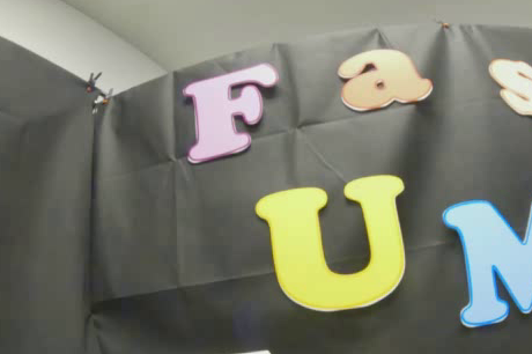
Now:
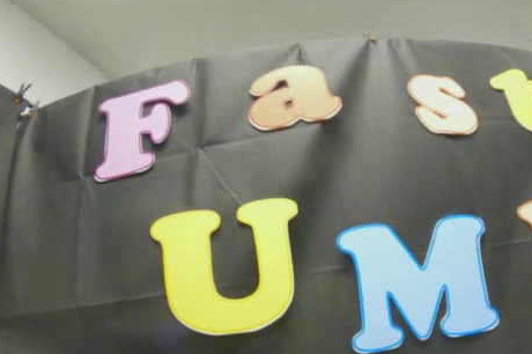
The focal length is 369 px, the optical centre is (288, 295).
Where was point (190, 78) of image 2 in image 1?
[274, 61]
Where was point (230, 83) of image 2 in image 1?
[316, 67]
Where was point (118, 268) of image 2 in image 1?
[221, 248]
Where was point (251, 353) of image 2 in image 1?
[360, 329]
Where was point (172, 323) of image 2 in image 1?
[282, 300]
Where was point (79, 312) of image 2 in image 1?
[180, 294]
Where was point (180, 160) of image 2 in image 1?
[278, 140]
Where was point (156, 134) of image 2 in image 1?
[249, 116]
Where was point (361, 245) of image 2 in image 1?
[465, 221]
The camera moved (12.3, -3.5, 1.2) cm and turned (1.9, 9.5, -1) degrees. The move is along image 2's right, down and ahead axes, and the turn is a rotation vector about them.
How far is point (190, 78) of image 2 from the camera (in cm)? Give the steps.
Same point in image 1: (274, 61)
Lens distortion: too large to triangulate
Depth ≈ 96.2 cm
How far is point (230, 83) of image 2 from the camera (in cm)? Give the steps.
Same point in image 1: (316, 67)
Lens distortion: too large to triangulate
Depth ≈ 95.0 cm
